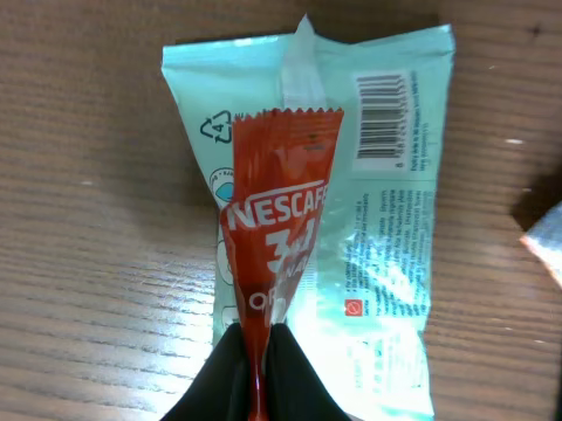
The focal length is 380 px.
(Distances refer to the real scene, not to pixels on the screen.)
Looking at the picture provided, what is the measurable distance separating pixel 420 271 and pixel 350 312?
0.026 meters

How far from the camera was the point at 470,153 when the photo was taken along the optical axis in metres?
0.133

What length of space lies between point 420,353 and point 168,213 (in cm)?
9.9

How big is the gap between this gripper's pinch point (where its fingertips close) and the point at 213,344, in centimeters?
4.7

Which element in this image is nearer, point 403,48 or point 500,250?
point 403,48

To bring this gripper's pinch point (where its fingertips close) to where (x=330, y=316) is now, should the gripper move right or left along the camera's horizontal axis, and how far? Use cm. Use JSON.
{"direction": "right", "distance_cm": 2.4}

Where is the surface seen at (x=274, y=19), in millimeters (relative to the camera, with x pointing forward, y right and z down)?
(121, -2, -61)

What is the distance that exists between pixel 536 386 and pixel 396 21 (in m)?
0.143

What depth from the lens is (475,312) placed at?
0.470ft

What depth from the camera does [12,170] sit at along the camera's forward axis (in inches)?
4.76

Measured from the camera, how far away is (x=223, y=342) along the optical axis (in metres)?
0.080

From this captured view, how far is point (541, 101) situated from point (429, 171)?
5.0 centimetres

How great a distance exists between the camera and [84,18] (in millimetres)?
116

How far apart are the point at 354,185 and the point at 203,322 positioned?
72 millimetres

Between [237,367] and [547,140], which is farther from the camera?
[547,140]

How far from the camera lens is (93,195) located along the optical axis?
125 millimetres

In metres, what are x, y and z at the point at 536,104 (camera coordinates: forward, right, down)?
(0.132, 0.085, -0.035)

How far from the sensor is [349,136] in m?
0.115

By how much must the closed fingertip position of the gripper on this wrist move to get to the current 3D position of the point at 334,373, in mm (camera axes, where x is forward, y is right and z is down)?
(32, 25, 20)

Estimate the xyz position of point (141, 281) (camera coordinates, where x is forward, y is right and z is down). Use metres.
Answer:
(0.131, -0.050, 0.025)

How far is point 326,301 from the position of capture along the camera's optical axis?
12.2 cm

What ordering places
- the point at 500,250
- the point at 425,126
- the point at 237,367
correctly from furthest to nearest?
the point at 500,250
the point at 425,126
the point at 237,367

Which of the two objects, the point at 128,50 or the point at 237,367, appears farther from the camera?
the point at 128,50

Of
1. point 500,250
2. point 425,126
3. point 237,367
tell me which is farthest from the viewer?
point 500,250

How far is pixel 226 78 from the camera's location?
118 mm

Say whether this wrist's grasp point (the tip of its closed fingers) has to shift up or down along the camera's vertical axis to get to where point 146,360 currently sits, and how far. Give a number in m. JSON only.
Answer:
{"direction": "down", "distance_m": 0.022}

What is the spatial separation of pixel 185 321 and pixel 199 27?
0.100m
